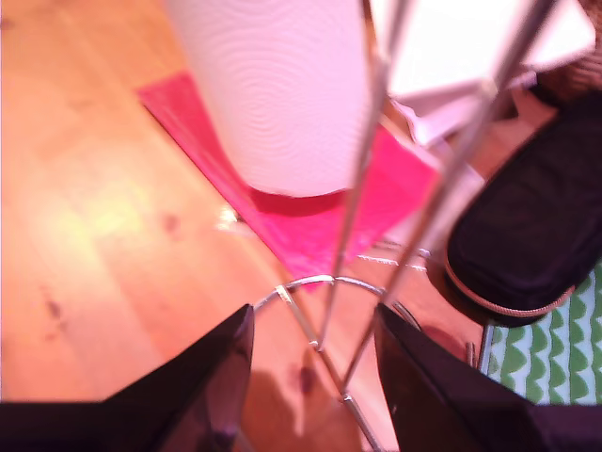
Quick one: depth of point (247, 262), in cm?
31.9
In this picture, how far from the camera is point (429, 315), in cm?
30.2
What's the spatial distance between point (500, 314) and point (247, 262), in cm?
17.6
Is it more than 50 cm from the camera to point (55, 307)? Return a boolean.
False
